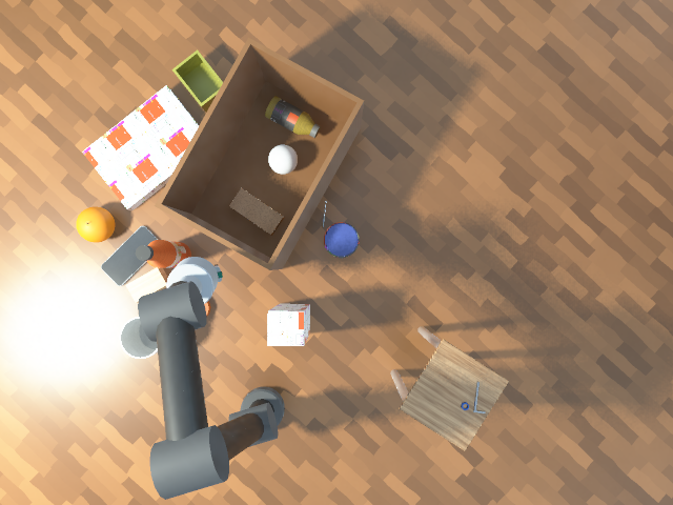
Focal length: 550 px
Judging by eye, the jar at (341, 240) is 116 centimeters from the camera.
Judging by eye, the bottle at (291, 117) is 124 centimeters from the camera.
The distance between the camera and the bin at (199, 79) comes out to 130 centimeters.
In this image, the depth of the block at (147, 283) is roughly 126 centimeters.
